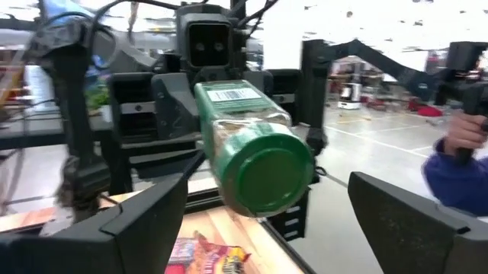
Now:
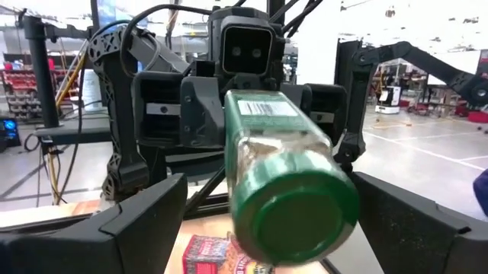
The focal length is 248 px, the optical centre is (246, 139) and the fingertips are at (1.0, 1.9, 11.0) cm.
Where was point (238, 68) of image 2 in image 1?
[203, 62]
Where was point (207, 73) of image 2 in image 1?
[175, 68]
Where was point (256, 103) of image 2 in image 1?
[223, 92]
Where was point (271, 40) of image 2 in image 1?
[229, 33]
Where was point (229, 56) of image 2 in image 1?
[194, 52]
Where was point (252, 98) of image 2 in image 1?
[220, 88]
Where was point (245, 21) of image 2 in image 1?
[204, 18]
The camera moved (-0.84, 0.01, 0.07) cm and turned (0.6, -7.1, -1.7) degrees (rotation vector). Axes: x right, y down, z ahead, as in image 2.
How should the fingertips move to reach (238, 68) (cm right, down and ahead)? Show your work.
Match in image 1: (203, 62)
Lens distortion: small
With the camera's turn undone = (203, 62) rotated by (-0.6, 7.1, 1.7) degrees = (236, 65)
Disparity in y = 65 - 68 = -3 px, too small to triangulate
Depth by eye ≈ 22.9 cm
Right of the camera = (x - centre x) × depth / focal length = (238 - 246) × 22.9 / 248 = -0.7 cm
Down from the camera = (y - centre y) × depth / focal length = (68 - 139) × 22.9 / 248 = -6.6 cm
From the fingertips = (right, down, depth) - fingertips = (-0.7, -6.6, 22.9) - (1.0, 1.9, 11.0) = (-1.7, -8.5, 11.9) cm
Between the fingers? no
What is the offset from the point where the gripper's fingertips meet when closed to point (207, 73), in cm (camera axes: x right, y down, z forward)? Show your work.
Match in image 1: (175, 68)
Lens distortion: small
With the camera's turn undone = (175, 68) rotated by (-0.6, 7.1, 1.7) degrees = (209, 71)
Disparity in x = 209 - 207 = 2 px, too small to triangulate
Depth by eye ≈ 28.7 cm
Right of the camera = (x - centre x) × depth / focal length = (207 - 246) × 28.7 / 248 = -4.5 cm
Down from the camera = (y - centre y) × depth / focal length = (73 - 139) × 28.7 / 248 = -7.6 cm
From the fingertips = (right, down, depth) - fingertips = (-4.5, -7.6, 28.7) - (1.0, 1.9, 11.0) = (-5.5, -9.5, 17.7) cm
Between the fingers? no
